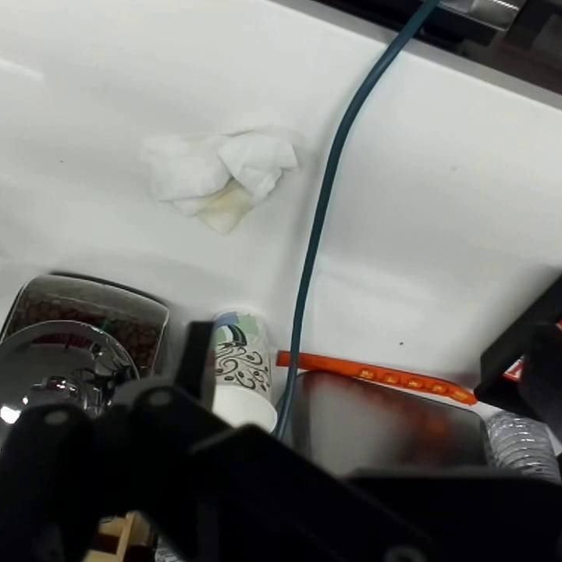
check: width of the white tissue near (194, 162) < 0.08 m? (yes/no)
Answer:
no
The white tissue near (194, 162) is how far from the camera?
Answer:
around 47.3 cm
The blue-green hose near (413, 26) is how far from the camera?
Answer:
around 40.0 cm
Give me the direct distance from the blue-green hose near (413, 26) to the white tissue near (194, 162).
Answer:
around 19.4 cm
